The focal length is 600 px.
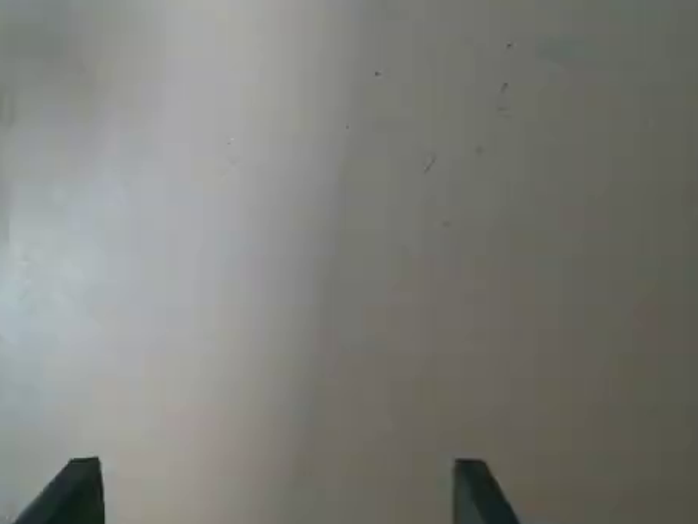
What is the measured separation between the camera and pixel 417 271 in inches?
23.22

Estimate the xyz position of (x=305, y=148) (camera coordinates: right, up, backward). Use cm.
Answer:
(-4.3, 10.9, -57.0)

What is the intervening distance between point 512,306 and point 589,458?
182 millimetres

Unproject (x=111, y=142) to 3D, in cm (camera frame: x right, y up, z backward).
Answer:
(-23.4, 11.8, -57.3)

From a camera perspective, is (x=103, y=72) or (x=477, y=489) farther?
(x=103, y=72)

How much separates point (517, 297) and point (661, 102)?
22.0cm

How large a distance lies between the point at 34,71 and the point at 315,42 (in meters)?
0.28

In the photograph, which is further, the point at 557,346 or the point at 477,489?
the point at 557,346

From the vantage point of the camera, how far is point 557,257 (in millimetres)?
584

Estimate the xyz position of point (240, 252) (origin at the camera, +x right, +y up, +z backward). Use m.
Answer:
(-0.109, 0.009, -0.591)

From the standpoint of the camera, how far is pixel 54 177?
1.903ft

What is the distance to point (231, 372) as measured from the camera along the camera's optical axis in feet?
2.02

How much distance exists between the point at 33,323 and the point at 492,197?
0.49 m

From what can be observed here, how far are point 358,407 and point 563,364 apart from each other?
209 mm

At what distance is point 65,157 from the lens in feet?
1.89

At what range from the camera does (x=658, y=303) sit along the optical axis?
0.59 m

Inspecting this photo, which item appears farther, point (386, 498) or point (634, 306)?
point (386, 498)

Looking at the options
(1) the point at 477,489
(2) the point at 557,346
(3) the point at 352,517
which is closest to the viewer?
(1) the point at 477,489

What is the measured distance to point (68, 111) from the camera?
568 mm

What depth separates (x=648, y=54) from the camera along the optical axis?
548 millimetres

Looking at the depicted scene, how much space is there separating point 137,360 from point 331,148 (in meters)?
0.30

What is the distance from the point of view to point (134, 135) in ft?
1.87

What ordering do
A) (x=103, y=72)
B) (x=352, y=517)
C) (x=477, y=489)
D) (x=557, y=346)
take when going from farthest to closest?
(x=352, y=517), (x=557, y=346), (x=103, y=72), (x=477, y=489)
